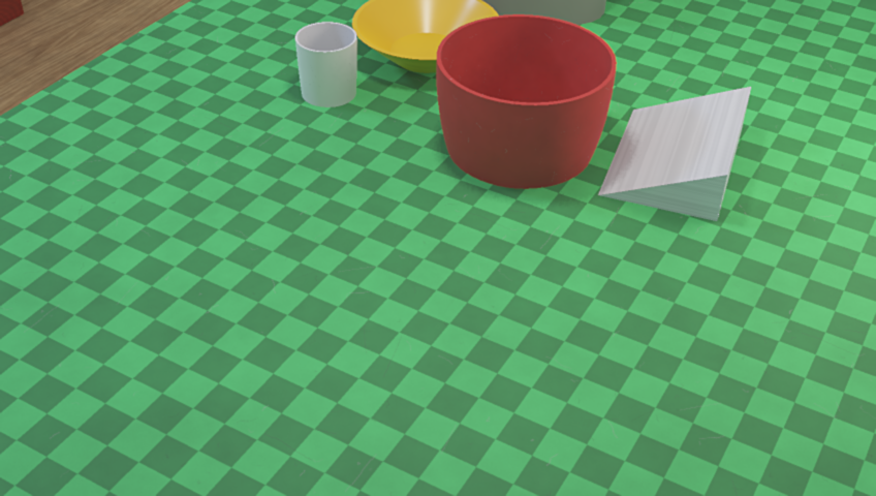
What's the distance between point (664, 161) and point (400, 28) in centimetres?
35.3

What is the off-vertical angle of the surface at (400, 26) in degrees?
48

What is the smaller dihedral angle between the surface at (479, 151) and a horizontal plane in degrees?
82

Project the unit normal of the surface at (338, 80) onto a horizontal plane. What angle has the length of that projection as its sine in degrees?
88

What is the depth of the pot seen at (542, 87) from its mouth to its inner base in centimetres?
9.3

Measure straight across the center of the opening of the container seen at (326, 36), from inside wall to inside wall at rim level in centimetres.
5.6

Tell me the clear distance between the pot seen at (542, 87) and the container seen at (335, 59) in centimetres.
9.9

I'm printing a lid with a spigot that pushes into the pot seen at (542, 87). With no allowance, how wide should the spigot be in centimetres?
15.3

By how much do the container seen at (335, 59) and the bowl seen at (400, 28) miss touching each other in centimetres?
1.6

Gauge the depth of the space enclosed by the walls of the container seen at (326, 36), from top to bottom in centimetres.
6.0

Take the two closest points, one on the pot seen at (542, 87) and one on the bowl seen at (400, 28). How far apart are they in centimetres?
3.3

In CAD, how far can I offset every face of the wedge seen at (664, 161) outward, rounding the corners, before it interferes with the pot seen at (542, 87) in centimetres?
1.9

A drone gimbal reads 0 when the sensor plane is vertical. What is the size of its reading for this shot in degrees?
39

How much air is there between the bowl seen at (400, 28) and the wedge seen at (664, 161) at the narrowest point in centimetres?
15.7

